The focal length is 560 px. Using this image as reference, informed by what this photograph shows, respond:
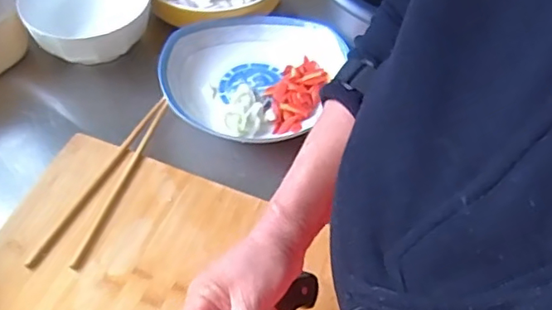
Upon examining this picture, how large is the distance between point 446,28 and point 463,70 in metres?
0.022

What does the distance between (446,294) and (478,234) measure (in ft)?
0.074

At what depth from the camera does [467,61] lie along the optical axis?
0.205m

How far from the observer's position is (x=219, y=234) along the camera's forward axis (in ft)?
1.776

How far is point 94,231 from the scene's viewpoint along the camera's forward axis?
0.529 m

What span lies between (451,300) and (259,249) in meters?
0.231

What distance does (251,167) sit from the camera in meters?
0.614

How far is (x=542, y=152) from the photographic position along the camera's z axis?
6.65 inches

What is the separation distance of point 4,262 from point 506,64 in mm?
473

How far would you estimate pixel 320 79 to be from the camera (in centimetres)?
66.1

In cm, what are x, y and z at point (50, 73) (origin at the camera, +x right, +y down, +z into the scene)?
(-28.0, -10.1, 68.9)

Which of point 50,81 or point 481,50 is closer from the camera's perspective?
point 481,50

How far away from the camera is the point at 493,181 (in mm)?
182

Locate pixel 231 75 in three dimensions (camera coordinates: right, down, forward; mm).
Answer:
(-54, -96, 675)

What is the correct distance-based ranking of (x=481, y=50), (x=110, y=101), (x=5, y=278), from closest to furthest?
(x=481, y=50)
(x=5, y=278)
(x=110, y=101)

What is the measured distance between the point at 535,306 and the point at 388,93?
104mm

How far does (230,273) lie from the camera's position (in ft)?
1.286

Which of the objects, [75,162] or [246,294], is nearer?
[246,294]

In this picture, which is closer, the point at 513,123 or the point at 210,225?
the point at 513,123

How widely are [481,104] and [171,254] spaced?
388 millimetres

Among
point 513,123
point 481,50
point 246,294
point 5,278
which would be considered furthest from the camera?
point 5,278

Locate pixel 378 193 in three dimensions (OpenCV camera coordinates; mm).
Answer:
(40, 15, 219)

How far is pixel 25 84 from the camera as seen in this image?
679 millimetres
